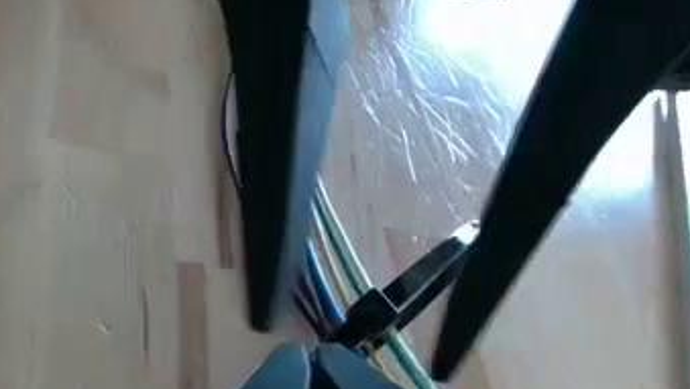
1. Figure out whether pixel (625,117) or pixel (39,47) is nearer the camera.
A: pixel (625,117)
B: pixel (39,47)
A
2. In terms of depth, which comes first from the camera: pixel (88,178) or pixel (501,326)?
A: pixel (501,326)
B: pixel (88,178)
B
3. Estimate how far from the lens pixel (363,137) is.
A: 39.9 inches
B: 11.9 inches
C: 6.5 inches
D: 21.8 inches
B
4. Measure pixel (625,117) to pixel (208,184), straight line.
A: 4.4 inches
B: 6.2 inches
B
